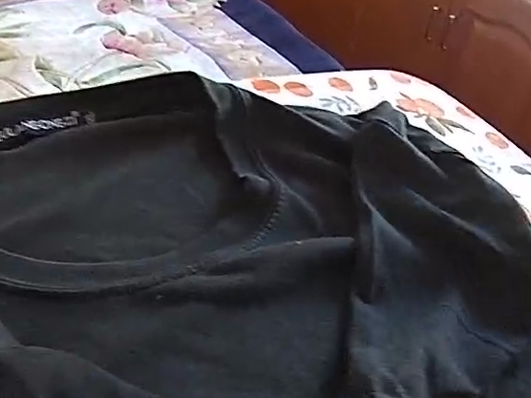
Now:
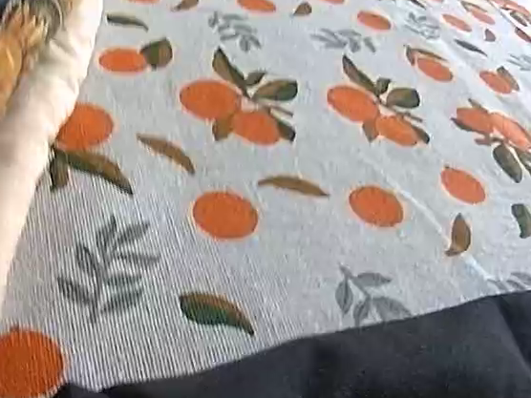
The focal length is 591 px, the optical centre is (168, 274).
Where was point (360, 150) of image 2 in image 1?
out of view
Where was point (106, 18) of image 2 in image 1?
out of view
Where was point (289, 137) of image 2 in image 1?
out of view
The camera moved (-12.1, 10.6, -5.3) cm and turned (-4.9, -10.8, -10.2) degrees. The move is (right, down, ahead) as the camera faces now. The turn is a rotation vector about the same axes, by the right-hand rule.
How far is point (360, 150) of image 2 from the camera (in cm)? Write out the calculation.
In image 1: out of view, so can't triangulate
Depth by eye ≈ 20.8 cm
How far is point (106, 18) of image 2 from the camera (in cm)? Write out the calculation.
In image 1: out of view, so can't triangulate
Depth by eye ≈ 24.9 cm
